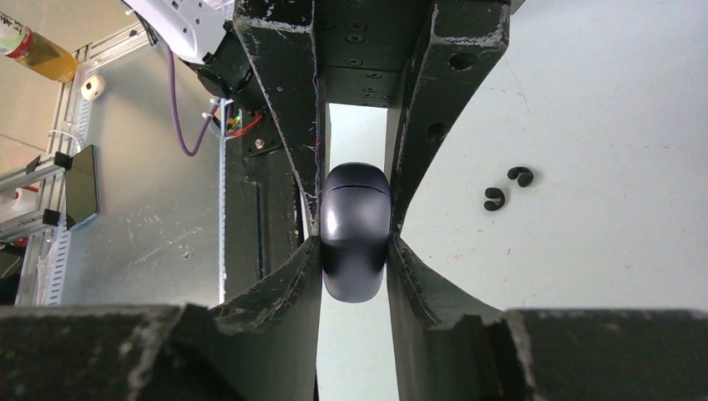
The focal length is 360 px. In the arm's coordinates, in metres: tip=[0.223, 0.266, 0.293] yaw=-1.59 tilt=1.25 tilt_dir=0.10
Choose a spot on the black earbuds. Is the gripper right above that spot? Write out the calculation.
Black earbuds: at (493, 192)
Going straight down, the gripper lands at: (355, 243)
Gap right in the image ≈ 0.072 m
Gap up in the image ≈ 0.112 m
Image right, in the arm's axes = (cos(yaw), sin(yaw)) = (cos(-1.59), sin(-1.59)) = (-0.019, -1.000)
Image up, in the arm's axes = (-sin(yaw), cos(yaw)) = (1.000, -0.019)
Move = gap right · image right + gap up · image up = 0.072 · (-0.019, -1.000) + 0.112 · (1.000, -0.019) = (0.111, -0.074) m
Goal = tip + move = (0.223, 0.266) + (0.111, -0.074) = (0.334, 0.192) m
Length of the move = √(0.111² + (-0.074)²) = 0.133 m
Lined up (within 0.02 m)? 0.133 ≥ 0.02, so no
